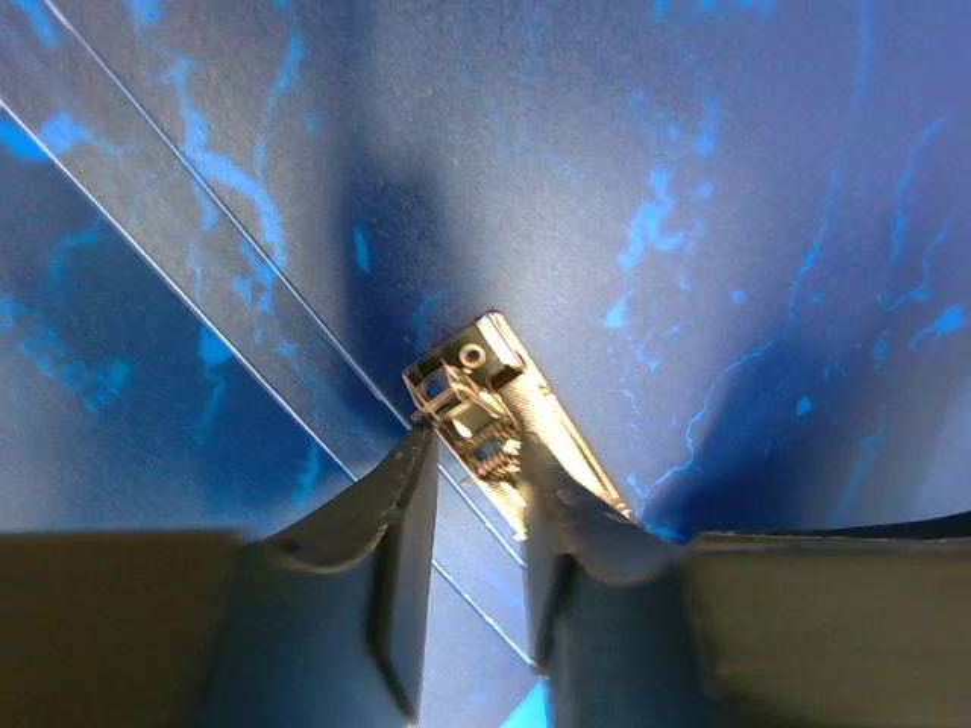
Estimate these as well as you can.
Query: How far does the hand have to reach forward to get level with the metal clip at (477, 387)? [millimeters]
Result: 11 millimeters
